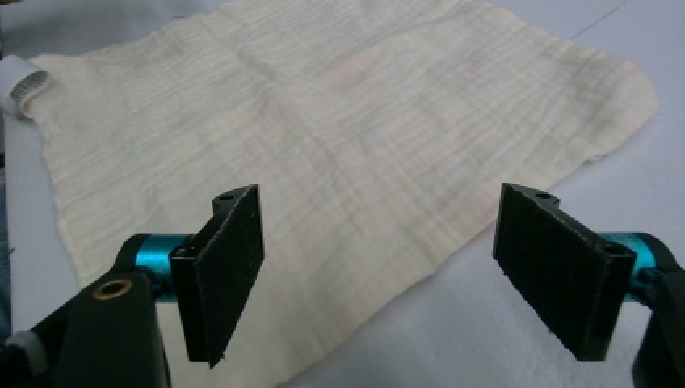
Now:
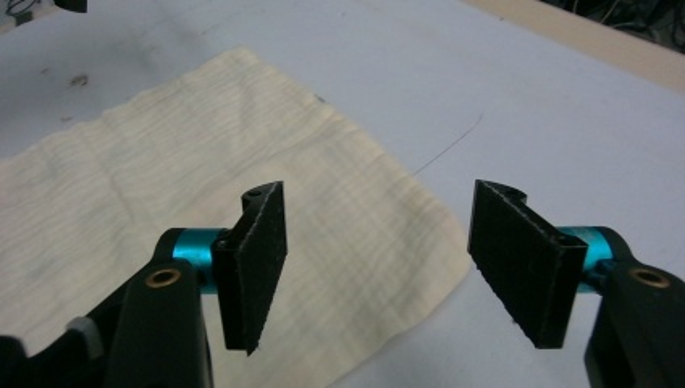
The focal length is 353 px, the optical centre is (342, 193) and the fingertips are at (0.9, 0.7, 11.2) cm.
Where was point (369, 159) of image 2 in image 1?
[514, 28]
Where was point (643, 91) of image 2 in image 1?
out of view
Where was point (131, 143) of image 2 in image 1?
[253, 27]
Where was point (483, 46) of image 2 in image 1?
out of view
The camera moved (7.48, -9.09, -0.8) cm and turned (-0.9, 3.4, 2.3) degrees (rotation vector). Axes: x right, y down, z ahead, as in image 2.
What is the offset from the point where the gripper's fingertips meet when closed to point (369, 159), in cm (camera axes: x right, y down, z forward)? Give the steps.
Same point in image 1: (514, 28)
Lens distortion: small
Corrected for the turn = (514, 28) rotated by (0.9, -3.4, -2.3) degrees = (483, 19)
Parallax in y = 19 - 159 = -140 px
Pixels from centre = 19 - 193 = -174 px
Depth = (focal length × move down - pixels from centre × move ahead) / parallax = (353 × (-9.09) - (-174) × (-0.8)) / (-140) = (-3208.77 - 139.2) / (-140) = -3347.97 / (-140) = 23.9 cm
Right of the camera = (x - centre x) × depth / focal length = (369 - 342) × 23.9 / 353 = 1.8 cm
Down from the camera = (y - centre y) × depth / focal length = (159 - 193) × 23.9 / 353 = -2.3 cm
Offset = (right, down, depth) - fingertips = (1.8, -2.3, 23.9) - (0.9, 0.7, 11.2) = (0.9, -3.0, 12.7) cm
Is that point where the fingertips would close? no
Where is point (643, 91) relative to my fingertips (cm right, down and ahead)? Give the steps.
Same point in image 1: out of view, so can't triangulate
Depth ≈ 24.5 cm
Right of the camera ≈ 21.2 cm
Down from the camera ≈ -7.2 cm
Offset = (right, down, depth) - fingertips = (21.2, -7.2, 24.5) - (0.9, 0.7, 11.2) = (20.3, -7.9, 13.3) cm
Is that point where the fingertips would close? no
